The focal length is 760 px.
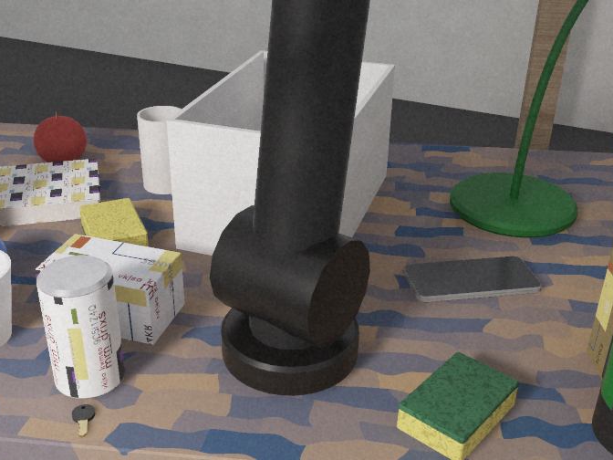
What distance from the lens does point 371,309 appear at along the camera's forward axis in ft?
2.751

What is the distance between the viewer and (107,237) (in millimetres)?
900

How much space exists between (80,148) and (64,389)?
0.528 metres

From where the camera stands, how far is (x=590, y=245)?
97.1 cm

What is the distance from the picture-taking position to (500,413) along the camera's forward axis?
0.684m

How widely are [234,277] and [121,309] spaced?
0.144 meters

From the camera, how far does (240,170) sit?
0.861 meters

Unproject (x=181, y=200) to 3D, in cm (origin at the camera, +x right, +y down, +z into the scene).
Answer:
(-15.1, -3.6, 90.7)

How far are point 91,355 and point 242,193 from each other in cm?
27.8

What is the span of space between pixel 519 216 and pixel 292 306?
450mm

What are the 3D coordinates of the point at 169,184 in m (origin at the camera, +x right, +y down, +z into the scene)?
(-0.194, -0.064, 1.068)

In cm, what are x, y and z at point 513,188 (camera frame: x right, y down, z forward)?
(28.0, -5.6, 103.5)

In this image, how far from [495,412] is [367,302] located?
0.719 feet

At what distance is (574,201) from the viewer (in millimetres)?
1042

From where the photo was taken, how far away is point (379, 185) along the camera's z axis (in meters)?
1.098

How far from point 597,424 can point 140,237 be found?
21.27 inches

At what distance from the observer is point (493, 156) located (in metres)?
1.211

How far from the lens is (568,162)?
3.929 ft
